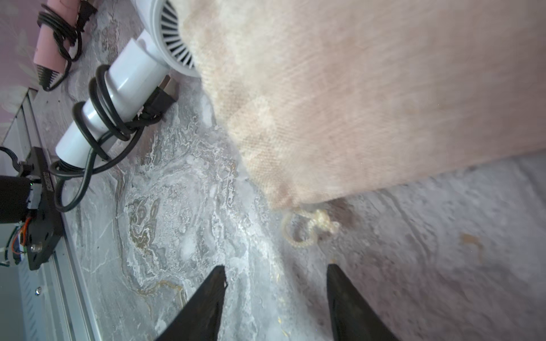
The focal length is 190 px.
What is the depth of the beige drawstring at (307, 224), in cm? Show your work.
Actual size ~ 3.2 cm
Opposite edges: (283, 237), (328, 214)
Size in pixels = sqrt((328 - 283)**2 + (237 - 214)**2) = 51 px
Distance = focal length * actual size / size in pixels = 190 * 3.2 / 51 = 11.9 cm
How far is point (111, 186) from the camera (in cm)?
22.4
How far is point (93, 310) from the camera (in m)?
0.20
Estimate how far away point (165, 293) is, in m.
0.16
